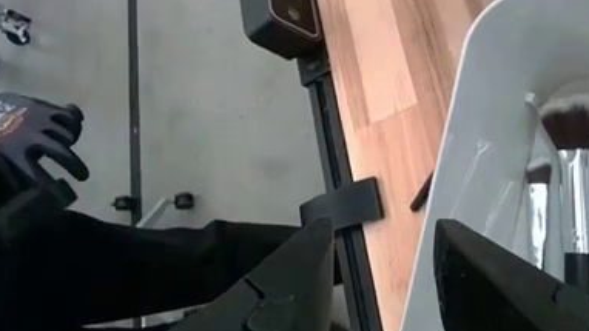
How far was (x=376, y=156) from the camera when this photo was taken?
30.0 cm

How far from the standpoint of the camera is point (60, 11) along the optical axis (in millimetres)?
2863

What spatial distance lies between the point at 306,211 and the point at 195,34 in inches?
69.63

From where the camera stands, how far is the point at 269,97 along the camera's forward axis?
1607mm

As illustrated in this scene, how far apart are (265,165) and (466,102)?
138.0 cm

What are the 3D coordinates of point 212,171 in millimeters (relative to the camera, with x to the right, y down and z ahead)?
(-274, 20, 1725)

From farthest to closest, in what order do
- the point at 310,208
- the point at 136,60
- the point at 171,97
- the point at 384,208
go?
the point at 136,60 → the point at 171,97 → the point at 310,208 → the point at 384,208

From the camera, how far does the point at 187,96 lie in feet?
6.256

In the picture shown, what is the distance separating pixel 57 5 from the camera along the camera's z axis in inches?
114.76

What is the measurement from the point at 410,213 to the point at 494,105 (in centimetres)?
9.2

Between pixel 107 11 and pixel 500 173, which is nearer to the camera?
pixel 500 173

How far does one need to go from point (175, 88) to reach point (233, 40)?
0.339 m

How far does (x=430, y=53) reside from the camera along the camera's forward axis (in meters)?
0.287

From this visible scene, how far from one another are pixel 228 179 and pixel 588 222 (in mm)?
1492

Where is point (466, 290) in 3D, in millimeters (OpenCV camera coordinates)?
(29, 21, 82)

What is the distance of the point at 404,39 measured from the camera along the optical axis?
11.88 inches

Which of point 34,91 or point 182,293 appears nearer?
point 182,293

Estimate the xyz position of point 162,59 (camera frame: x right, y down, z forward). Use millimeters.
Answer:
(-530, -433, 2073)

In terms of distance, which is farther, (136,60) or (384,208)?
(136,60)

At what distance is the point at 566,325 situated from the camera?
0.059m

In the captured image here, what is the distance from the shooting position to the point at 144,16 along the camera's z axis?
225.2cm

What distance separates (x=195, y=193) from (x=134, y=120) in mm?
551

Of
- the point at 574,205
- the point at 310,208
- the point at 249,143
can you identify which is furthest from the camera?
the point at 249,143
